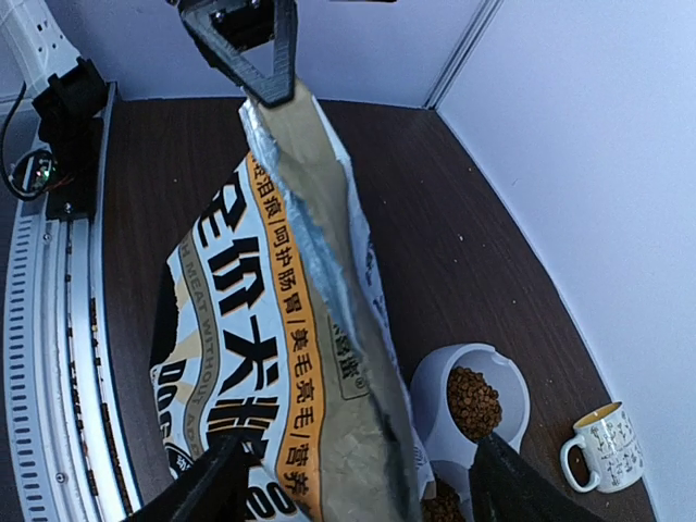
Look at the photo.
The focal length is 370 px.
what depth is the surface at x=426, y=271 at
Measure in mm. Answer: Its depth is about 530 millimetres.
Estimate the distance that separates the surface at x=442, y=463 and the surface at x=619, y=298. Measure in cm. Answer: About 45.5 centimetres, straight-line.
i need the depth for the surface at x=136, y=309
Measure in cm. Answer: Maybe 35.1 centimetres.
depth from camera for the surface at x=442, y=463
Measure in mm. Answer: Around 330 millimetres.
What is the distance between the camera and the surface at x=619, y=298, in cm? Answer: I'd say 53.6 centimetres.
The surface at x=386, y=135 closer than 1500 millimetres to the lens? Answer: yes
